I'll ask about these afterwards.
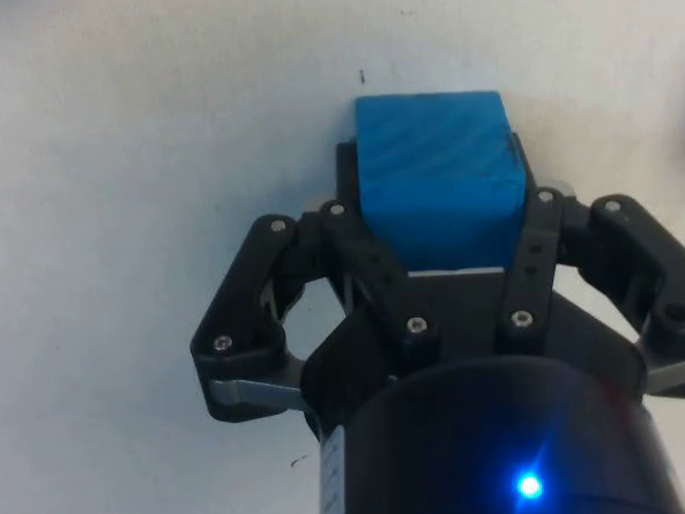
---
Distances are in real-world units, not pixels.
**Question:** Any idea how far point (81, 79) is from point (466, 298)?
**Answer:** About 16.1 centimetres

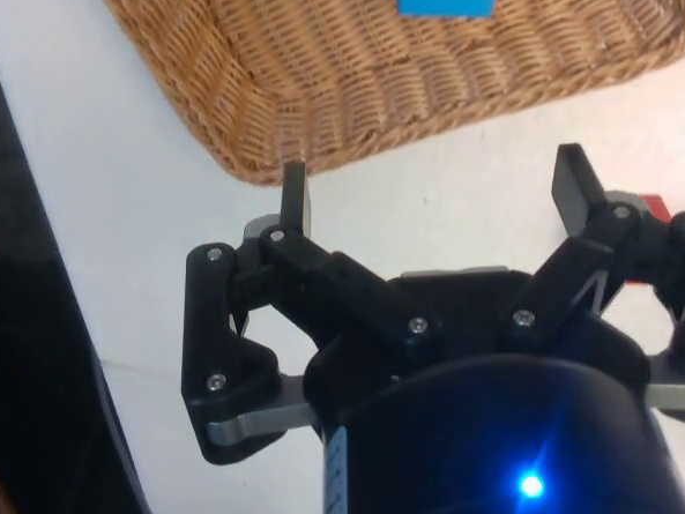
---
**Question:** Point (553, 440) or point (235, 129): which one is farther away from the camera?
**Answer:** Point (235, 129)

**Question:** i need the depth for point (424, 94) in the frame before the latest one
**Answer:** About 24.0 centimetres

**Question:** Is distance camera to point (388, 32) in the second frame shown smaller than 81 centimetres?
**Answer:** Yep

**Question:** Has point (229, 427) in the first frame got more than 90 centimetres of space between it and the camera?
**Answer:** Nope

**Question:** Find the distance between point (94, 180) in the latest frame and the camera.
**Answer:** About 53.2 centimetres

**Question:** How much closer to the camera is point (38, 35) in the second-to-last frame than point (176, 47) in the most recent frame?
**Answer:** 17.3 centimetres

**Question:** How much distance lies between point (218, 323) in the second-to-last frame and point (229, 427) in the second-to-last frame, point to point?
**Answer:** About 24.0 centimetres

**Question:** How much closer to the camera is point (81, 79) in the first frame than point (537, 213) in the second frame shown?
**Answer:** 30.0 centimetres

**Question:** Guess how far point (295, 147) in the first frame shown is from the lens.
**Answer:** About 25.8 centimetres

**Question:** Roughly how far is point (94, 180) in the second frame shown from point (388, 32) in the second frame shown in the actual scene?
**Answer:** About 24.9 centimetres

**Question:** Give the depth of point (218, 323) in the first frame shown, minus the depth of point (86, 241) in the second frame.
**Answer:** -41.4 centimetres

